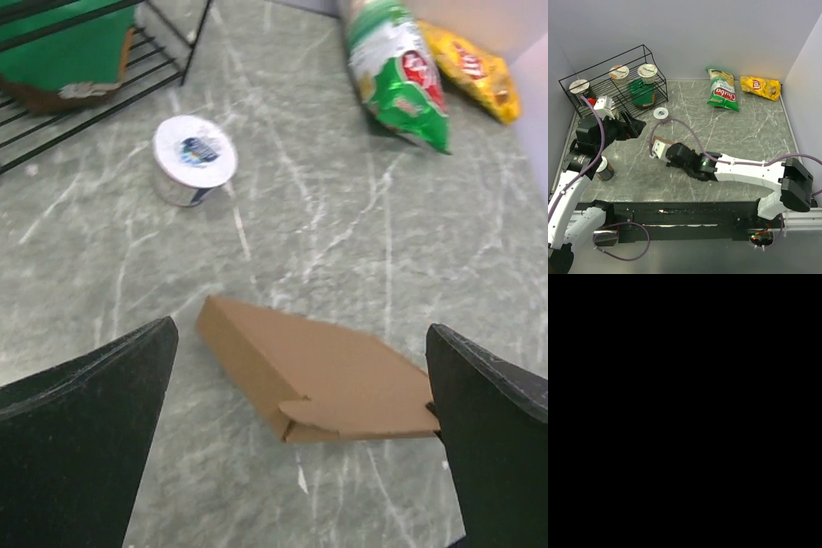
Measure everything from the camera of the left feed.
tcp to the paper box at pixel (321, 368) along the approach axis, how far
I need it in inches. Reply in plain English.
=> The approach depth from the fingertips to the paper box at pixel (321, 368) is about 2.9in.
